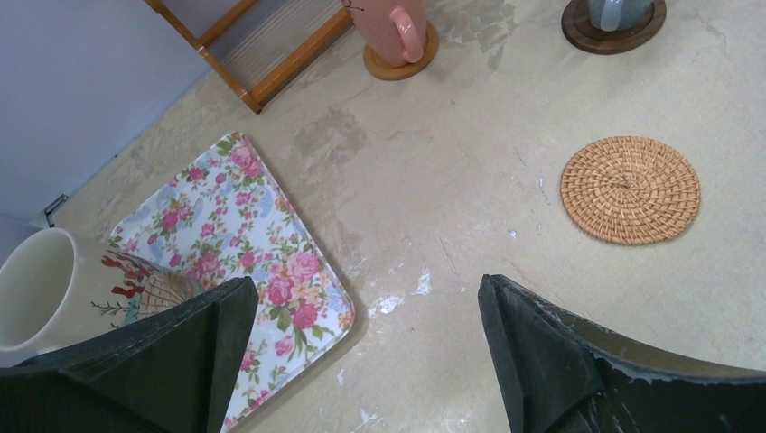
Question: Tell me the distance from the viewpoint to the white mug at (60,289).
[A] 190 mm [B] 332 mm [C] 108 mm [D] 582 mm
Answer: [B] 332 mm

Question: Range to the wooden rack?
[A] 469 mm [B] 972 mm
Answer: [A] 469 mm

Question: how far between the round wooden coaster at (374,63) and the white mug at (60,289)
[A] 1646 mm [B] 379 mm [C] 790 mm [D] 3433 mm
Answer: [B] 379 mm

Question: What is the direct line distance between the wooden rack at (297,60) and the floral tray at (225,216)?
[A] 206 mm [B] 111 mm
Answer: [A] 206 mm

